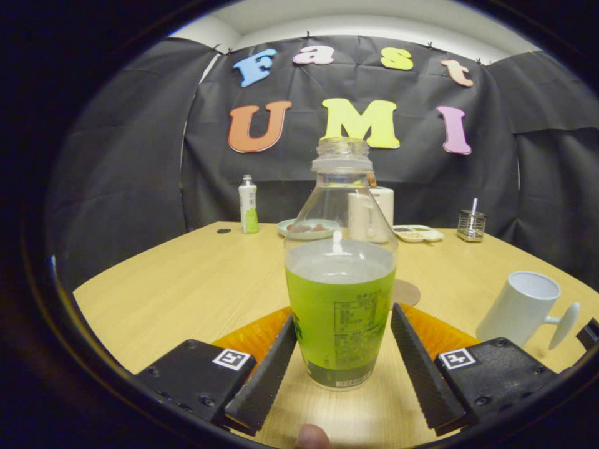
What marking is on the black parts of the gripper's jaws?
Each one has a square black-and-white marker on it.
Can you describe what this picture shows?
A gripper's two jaws are on either side of a clear bottle with a green label on a wooden table, with a mug, dishes and another bottle around it and colourful letters on a black backdrop.
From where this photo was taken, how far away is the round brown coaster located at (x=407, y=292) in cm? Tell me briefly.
26.1 centimeters.
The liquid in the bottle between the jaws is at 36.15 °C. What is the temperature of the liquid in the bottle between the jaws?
36.15 °C
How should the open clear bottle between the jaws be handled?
Keep it upright and grip gently.
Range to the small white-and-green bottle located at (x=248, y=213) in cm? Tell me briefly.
It's 63.9 centimeters away.
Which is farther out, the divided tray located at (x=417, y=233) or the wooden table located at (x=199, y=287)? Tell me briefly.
The divided tray sits farther back.
